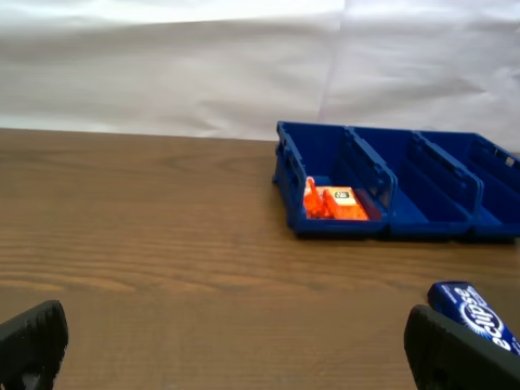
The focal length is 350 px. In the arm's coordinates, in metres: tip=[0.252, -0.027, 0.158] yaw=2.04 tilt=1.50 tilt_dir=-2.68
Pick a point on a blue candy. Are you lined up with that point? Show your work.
Blue candy: at (476, 317)
Going straight down, the gripper lands: below the picture
Error right in the picture: about 0.209 m
Error up in the picture: about 0.143 m
Picture right, in the arm's axes = (cos(yaw), sin(yaw)) = (cos(2.04), sin(2.04)) = (-0.452, 0.892)
Picture up, in the arm's axes = (-sin(yaw), cos(yaw)) = (-0.892, -0.452)
Move = error right * picture right + error up * picture up = 0.209 * (-0.452, 0.892) + 0.143 * (-0.892, -0.452) = (-0.222, 0.122) m
Goal = tip + move = (0.252, -0.027) + (-0.222, 0.122) = (0.030, 0.095) m
Length of the move = sqrt((-0.222)^2 + 0.122^2) = 0.253 m
Lined up (within 0.02 m)? 0.253 >= 0.02, so no
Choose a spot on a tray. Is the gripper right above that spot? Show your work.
Tray: at (431, 178)
Going straight down, the gripper lands: below the picture
Error right in the picture: about 0.250 m
Error up in the picture: about 0.345 m
Picture right, in the arm's axes = (cos(yaw), sin(yaw)) = (cos(2.04), sin(2.04)) = (-0.452, 0.892)
Picture up, in the arm's axes = (-sin(yaw), cos(yaw)) = (-0.892, -0.452)
Move = error right * picture right + error up * picture up = 0.250 * (-0.452, 0.892) + 0.345 * (-0.892, -0.452) = (-0.421, 0.067) m
Goal = tip + move = (0.252, -0.027) + (-0.421, 0.067) = (-0.169, 0.040) m
Length of the move = sqrt((-0.421)^2 + 0.067^2) = 0.426 m
Lined up (within 0.02 m)? 0.426 >= 0.02, so no
